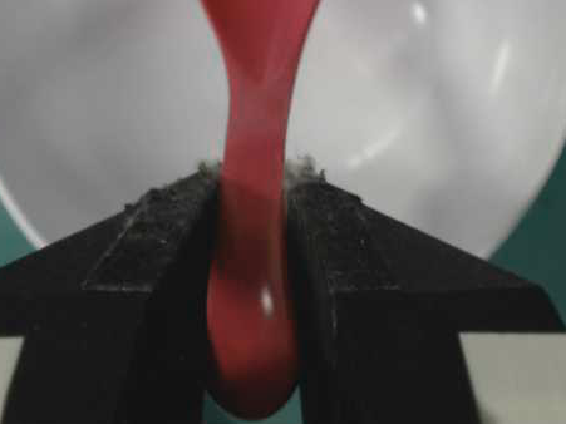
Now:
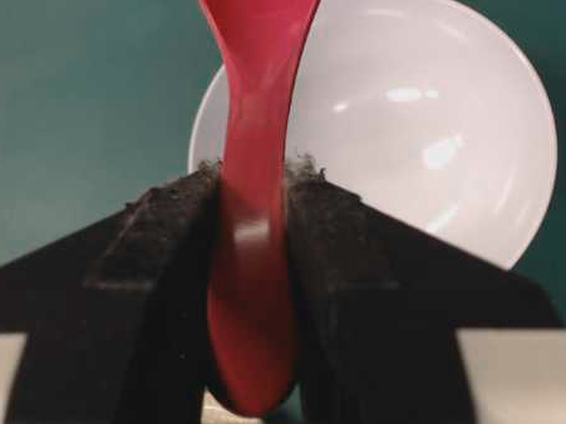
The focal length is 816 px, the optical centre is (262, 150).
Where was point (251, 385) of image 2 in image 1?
moved
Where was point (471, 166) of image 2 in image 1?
[423, 1]
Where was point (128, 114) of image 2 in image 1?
out of view
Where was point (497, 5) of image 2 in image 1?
out of view
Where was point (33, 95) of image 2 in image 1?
out of view
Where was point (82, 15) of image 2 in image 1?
out of view
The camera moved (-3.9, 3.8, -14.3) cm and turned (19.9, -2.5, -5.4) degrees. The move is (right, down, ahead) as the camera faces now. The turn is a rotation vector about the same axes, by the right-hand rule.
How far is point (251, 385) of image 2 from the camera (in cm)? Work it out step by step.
Same point in image 1: it moved, so can't triangulate
Estimated depth ≈ 14.5 cm
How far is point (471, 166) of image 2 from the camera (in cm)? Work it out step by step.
Same point in image 1: (423, 1)
Lens distortion: small
Without the rotation = (423, 1) rotated by (-19.9, 2.5, 5.4) degrees = (461, 305)
Parallax in y = 305 − 166 = 139 px
Pixels from centre = 305 − 150 = 155 px
Depth = (focal length × move down − pixels from centre × move ahead) ÷ parallax = (816 × 3.8 − 155 × (-14.3)) ÷ 139 = (3100.8 − (-2216.5)) ÷ 139 = 5317.3 ÷ 139 = 38.3 cm
